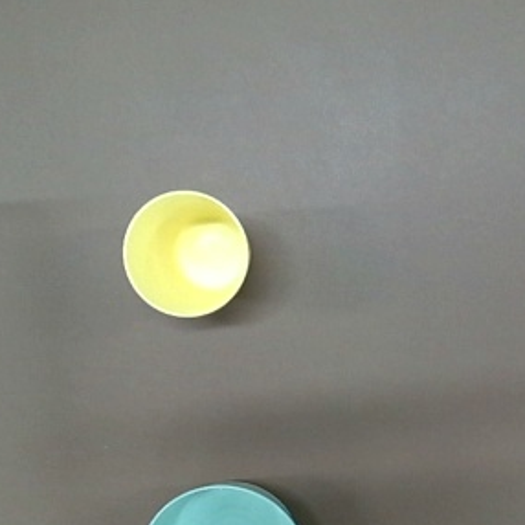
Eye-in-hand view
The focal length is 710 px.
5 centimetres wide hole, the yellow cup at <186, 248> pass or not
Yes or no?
No
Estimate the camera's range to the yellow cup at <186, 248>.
50.9 centimetres
